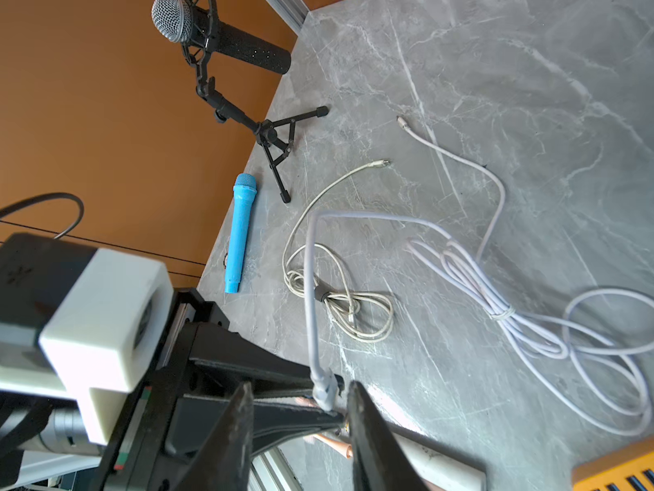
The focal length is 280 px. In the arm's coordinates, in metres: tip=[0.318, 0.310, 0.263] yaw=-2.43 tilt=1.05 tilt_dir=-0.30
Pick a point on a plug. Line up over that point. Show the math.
Plug: pixel (323, 389)
Where the gripper would land: (477, 371)
Gap right in the image: about -0.023 m
Gap up in the image: about -0.002 m
Image right, in the arm's axes = (cos(yaw), sin(yaw)) = (cos(-2.43), sin(-2.43)) = (-0.757, -0.653)
Image up, in the arm's axes = (-sin(yaw), cos(yaw)) = (0.653, -0.757)
Move = gap right * image right + gap up * image up = -0.023 * (-0.757, -0.653) + (-0.002) * (0.653, -0.757) = (0.016, 0.017) m
Target = tip + move = (0.318, 0.310) + (0.016, 0.017) = (0.334, 0.327) m
Length of the move = sqrt(0.016^2 + 0.017^2) = 0.023 m
Lined up before moving (within 0.02 m)? 0.023 >= 0.02, so no
